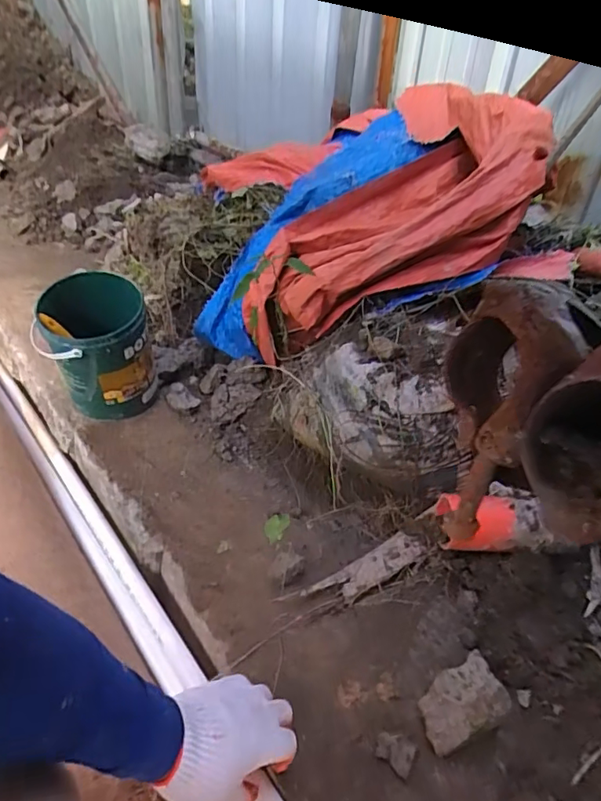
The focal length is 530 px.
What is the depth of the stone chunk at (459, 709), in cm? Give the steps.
Opposite edges: (426, 737), (503, 686)
True size ≈ 10.3 cm
Apparent size = sqrt((503 - 426)^2 + (737 - 686)^2) = 92 px
Depth = focal length * true size / apparent size = 530 * 10.3 / 92 = 59.3 cm
